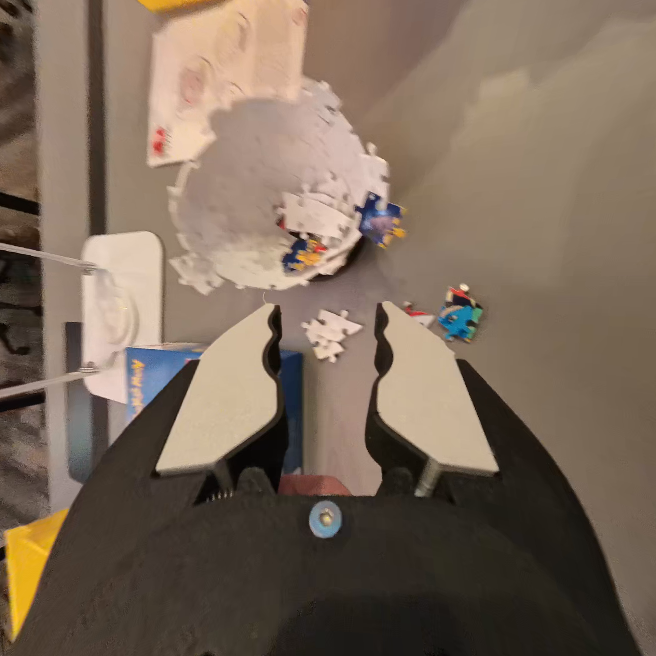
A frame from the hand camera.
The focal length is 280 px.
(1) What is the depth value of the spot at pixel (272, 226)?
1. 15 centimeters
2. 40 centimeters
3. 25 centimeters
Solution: 3. 25 centimeters
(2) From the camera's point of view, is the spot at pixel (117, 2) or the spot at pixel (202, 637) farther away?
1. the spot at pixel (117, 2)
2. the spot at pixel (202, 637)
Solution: 1. the spot at pixel (117, 2)
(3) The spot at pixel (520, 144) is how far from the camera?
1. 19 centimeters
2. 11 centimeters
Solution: 1. 19 centimeters
